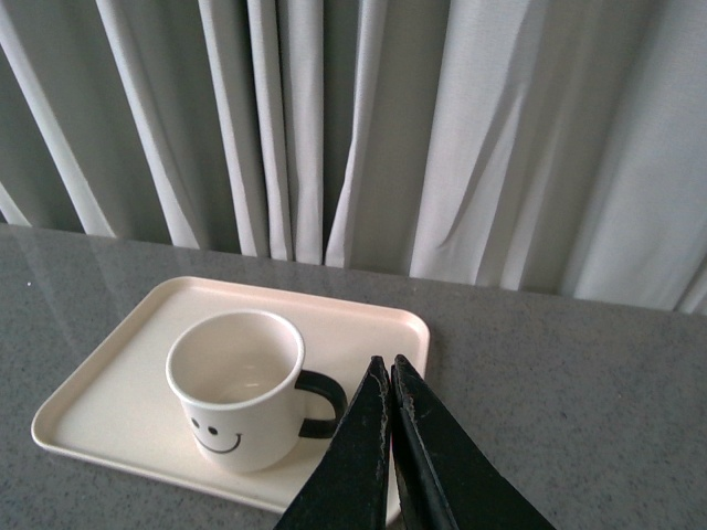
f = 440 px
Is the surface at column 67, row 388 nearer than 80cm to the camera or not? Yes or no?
yes
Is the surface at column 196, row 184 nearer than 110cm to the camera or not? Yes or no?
yes
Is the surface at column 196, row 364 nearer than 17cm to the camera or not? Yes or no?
no
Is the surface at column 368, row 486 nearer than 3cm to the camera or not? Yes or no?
no
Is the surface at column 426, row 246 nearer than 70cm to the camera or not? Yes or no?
yes
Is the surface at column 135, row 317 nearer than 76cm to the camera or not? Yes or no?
yes
